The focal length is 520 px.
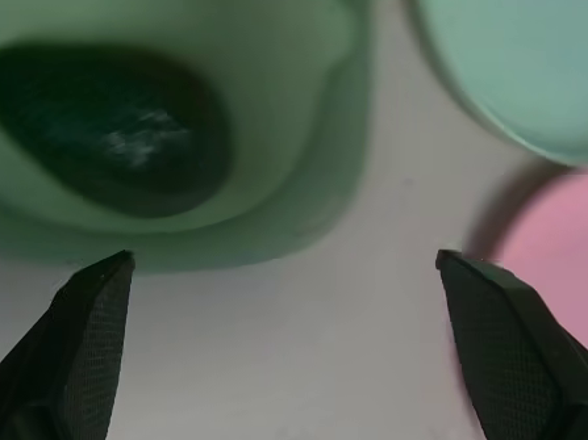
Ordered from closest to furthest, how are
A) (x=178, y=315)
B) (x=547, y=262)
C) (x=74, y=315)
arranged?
(x=74, y=315) → (x=178, y=315) → (x=547, y=262)

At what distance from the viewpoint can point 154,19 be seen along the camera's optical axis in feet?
0.708

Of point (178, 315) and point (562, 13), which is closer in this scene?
point (178, 315)

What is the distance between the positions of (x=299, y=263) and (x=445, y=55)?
5.12 inches

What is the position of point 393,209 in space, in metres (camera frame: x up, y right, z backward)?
(0.005, 0.047, -0.253)

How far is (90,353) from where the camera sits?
0.089 m

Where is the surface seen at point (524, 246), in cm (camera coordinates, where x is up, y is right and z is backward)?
(-1.3, 11.1, -26.2)

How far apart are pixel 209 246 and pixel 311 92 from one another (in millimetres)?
85

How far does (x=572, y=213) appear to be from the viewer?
275mm

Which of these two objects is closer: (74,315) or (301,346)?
(74,315)

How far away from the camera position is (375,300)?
24.6cm

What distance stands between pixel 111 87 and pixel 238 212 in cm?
7.4

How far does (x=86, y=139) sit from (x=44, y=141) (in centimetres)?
1.6

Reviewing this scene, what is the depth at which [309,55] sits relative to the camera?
242 mm

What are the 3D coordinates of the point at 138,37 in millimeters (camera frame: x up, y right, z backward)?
(76, -65, -213)

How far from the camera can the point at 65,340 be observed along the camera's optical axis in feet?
0.277

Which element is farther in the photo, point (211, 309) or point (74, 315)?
point (211, 309)

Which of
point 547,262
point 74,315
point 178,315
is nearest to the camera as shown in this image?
point 74,315

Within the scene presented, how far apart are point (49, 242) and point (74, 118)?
0.051m

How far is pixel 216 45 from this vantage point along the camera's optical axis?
226 mm

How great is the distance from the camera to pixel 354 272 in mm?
243

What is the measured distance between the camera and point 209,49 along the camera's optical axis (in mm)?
224

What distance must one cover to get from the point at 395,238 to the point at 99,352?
17.9cm
